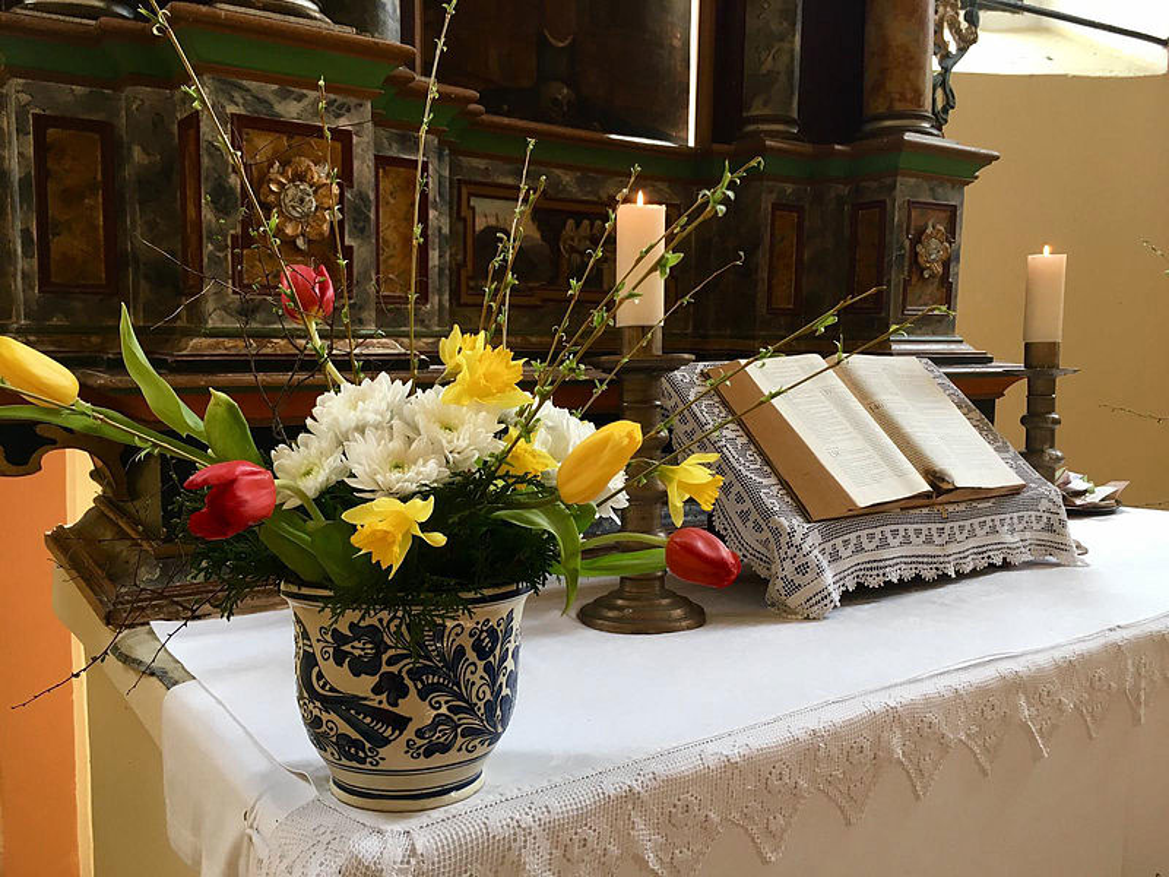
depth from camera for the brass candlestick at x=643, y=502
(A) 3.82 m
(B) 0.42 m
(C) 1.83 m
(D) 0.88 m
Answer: (C)
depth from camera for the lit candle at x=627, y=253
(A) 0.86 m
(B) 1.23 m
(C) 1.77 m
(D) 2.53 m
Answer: (C)
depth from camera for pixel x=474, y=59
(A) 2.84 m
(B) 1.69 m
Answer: (A)
